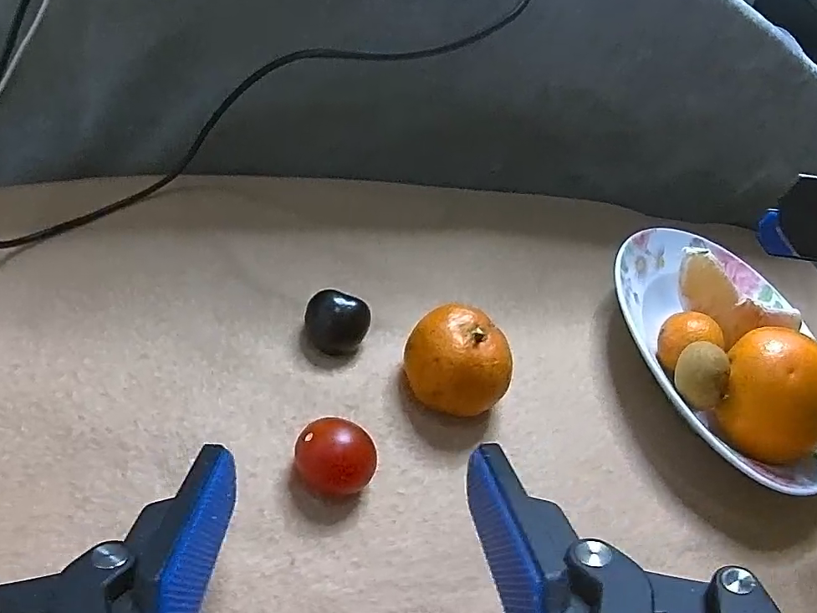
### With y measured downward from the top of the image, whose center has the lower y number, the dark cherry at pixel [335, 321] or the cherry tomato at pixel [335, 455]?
the dark cherry

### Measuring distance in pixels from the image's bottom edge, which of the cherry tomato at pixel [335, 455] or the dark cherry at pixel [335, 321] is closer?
the cherry tomato

